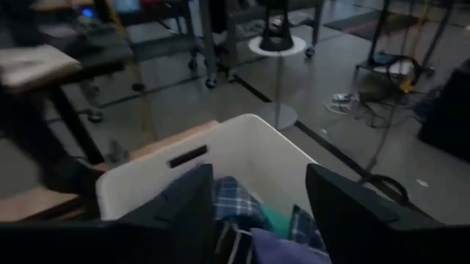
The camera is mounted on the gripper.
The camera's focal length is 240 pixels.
For alignment with the grey garment located at column 277, row 251, what lateral step should the arm take? Use m. Reply in plain English.

Laterally, the grey garment located at column 277, row 251 lies away from the gripper tips by 0.043 m to the right.

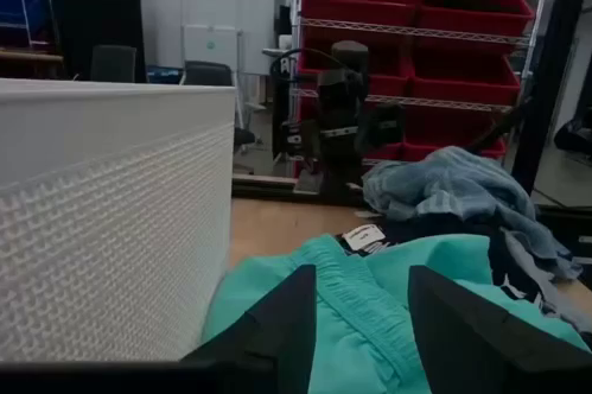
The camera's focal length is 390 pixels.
For alignment with the cloth located at column 457, row 183, what lateral step should the arm take? Use m. Reply in plain English.

Laterally, the cloth located at column 457, row 183 lies away from the gripper tips by 0.158 m to the right.

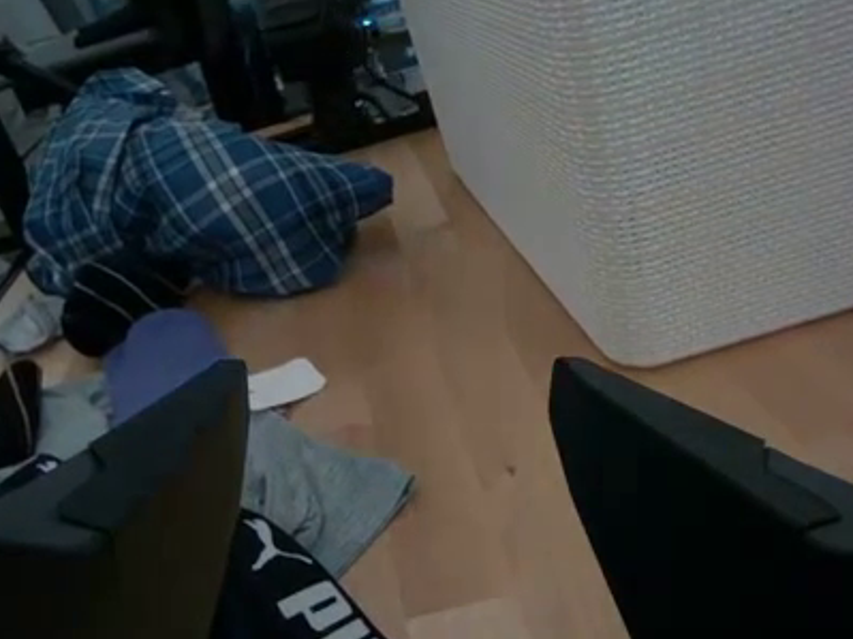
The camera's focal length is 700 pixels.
For alignment with the striped cloth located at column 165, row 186, what lateral step should the arm take? Use m. Reply in plain English.

Laterally, the striped cloth lies away from the gripper tips by 0.137 m to the left.

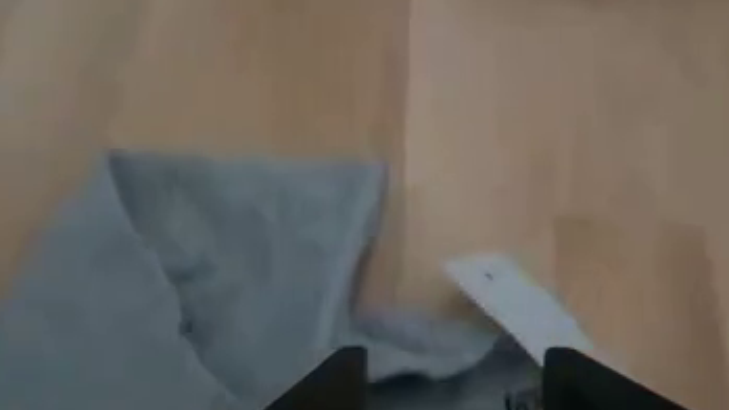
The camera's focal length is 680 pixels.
For alignment with the cloth located at column 172, row 310, what lateral step should the arm take? Use m. Reply in plain English.

Laterally, the cloth located at column 172, row 310 lies away from the gripper tips by 0.069 m to the left.

